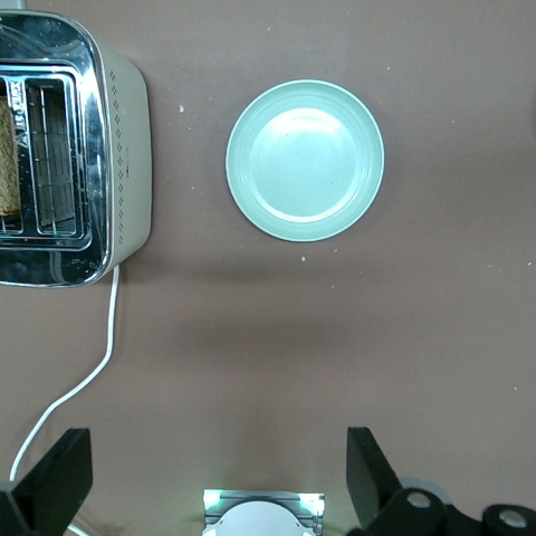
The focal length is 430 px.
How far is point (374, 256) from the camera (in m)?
0.599
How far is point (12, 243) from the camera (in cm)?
41.5
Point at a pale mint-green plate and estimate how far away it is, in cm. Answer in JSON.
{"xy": [305, 147], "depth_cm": 55.7}
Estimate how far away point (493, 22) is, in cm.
52.3
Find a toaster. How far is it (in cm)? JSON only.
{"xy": [77, 97], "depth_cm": 38.2}
